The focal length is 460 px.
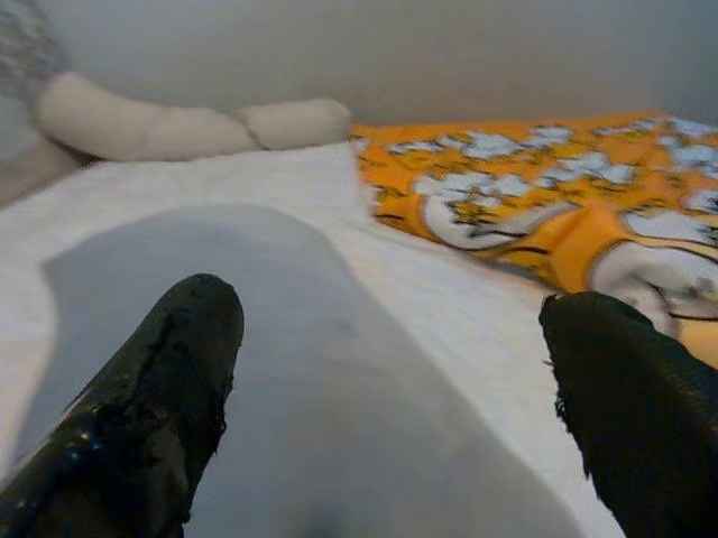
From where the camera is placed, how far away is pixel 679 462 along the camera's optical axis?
63 mm

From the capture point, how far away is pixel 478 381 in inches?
14.59

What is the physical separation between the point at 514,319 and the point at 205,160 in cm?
82.8

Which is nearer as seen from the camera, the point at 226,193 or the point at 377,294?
the point at 377,294

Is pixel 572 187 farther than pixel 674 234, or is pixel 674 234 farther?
pixel 572 187

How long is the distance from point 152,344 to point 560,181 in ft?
2.608

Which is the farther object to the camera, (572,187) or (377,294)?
(572,187)

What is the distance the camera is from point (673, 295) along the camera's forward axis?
1.267 feet

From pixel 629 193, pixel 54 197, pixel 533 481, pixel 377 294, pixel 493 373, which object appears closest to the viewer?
pixel 533 481

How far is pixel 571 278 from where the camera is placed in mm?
449

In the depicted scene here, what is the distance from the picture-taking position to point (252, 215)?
0.334 m

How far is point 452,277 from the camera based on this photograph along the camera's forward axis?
518mm

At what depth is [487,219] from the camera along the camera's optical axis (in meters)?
0.545

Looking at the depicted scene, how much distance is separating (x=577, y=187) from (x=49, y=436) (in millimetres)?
793

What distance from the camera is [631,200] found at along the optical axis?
66.5 centimetres

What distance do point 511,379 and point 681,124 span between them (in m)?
0.984

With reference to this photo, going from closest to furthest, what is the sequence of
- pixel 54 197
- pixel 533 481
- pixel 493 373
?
pixel 533 481 → pixel 493 373 → pixel 54 197

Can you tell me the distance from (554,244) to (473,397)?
0.660 feet

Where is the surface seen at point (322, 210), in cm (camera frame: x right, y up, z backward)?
(-5.7, 8.8, -73.7)

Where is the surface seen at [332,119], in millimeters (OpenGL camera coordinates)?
(-61, 353, -1107)

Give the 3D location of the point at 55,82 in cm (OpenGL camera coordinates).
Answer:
(-68.5, 41.5, -103.7)

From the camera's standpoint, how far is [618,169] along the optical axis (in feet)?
2.609

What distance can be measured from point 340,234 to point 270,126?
0.559 metres
